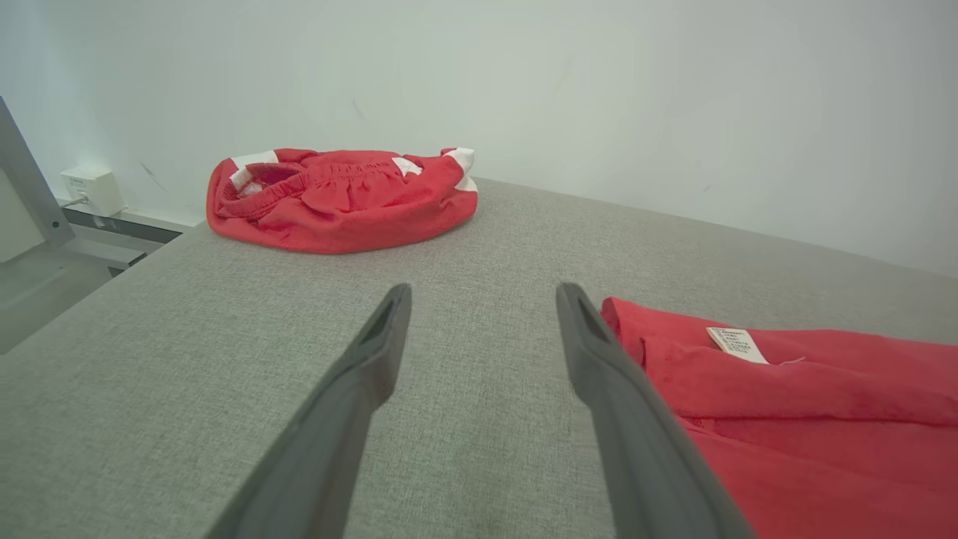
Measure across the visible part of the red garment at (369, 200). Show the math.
Actual size ~ 25.0 cm
Edge pixels: (207, 201), (477, 200)
Apparent size = sqrt((477 - 207)**2 + (201 - 200)**2) = 270 px
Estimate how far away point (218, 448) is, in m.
0.165
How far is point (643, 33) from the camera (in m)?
0.488
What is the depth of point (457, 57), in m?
0.537
